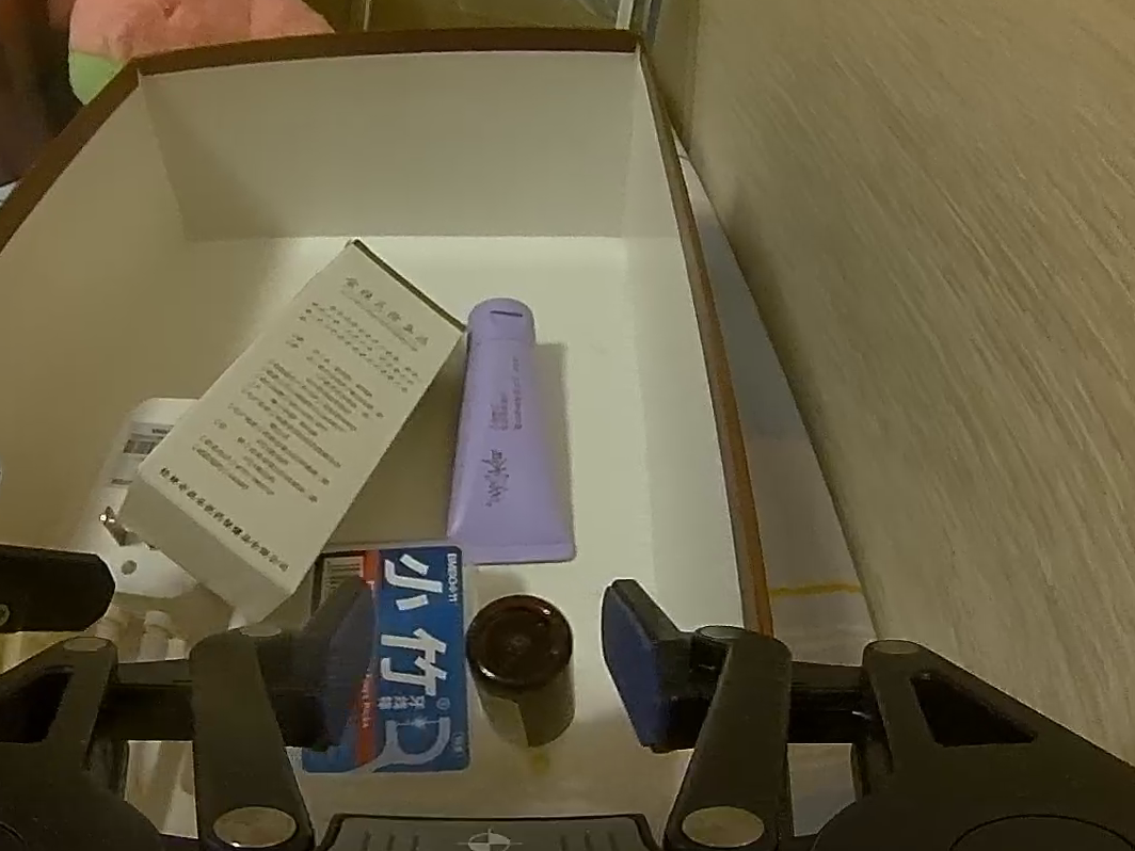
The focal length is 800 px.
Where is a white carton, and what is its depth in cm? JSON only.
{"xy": [261, 469], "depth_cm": 23.8}
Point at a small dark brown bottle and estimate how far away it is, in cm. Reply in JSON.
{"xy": [522, 638], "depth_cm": 17.2}
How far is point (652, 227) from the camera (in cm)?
30.1
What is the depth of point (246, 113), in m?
0.359
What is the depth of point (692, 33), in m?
0.445
